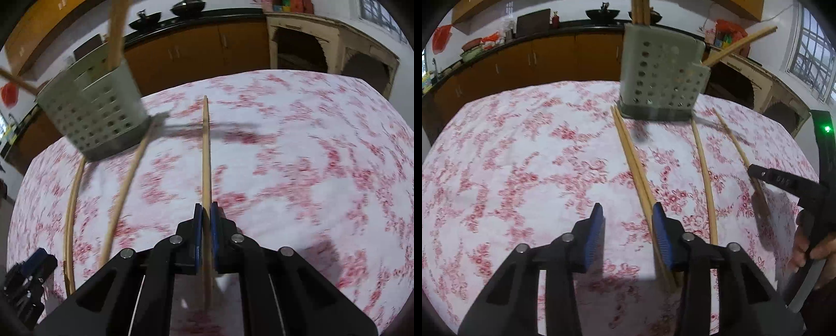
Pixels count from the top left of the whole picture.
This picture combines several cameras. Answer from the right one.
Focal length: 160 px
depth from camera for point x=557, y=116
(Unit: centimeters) approximately 22 cm
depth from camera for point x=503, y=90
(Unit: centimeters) approximately 105 cm
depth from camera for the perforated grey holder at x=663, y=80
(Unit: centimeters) approximately 19 cm
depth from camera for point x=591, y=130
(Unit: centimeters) approximately 21 cm
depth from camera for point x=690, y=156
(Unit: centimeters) approximately 20 cm
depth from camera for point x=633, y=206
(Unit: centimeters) approximately 15 cm
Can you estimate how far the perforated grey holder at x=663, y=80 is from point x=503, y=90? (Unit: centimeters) approximately 166 cm
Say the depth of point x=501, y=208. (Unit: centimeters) approximately 12 cm
